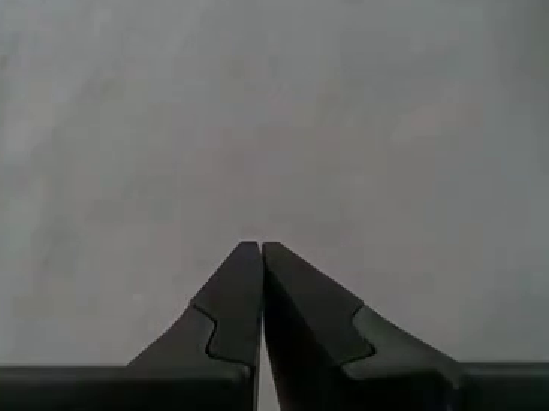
i need the depth for the spot at pixel (495,72)
(a) 95 centimetres
(b) 29 centimetres
(c) 52 centimetres
(d) 16 centimetres
Answer: d
Estimate, in the real 3D scene, the distance from the spot at pixel (68,138) to the spot at pixel (495,72).
(a) 14 centimetres
(b) 27 centimetres
Answer: a
Please tell me the depth of the spot at pixel (305,12) as seen from the camera.
(a) 16 centimetres
(b) 24 centimetres
(c) 36 centimetres
(d) 11 centimetres
Answer: a
Tell me how far it is between the spot at pixel (89,169) and the spot at pixel (305,12).
(a) 6 centimetres
(b) 13 centimetres
(c) 19 centimetres
(d) 9 centimetres
Answer: d
How far apart are the spot at pixel (129,51) and the spot at pixel (522,21) in real space, point to point?
(a) 7 centimetres
(b) 24 centimetres
(c) 4 centimetres
(d) 13 centimetres
Answer: d
Is it the spot at pixel (129,51) or the spot at pixel (313,295) that's farther from the camera?
(a) the spot at pixel (313,295)
(b) the spot at pixel (129,51)
Answer: b
I need to know if the spot at pixel (522,21) is closer than 30 centimetres to the camera.
(a) Yes
(b) No
Answer: a
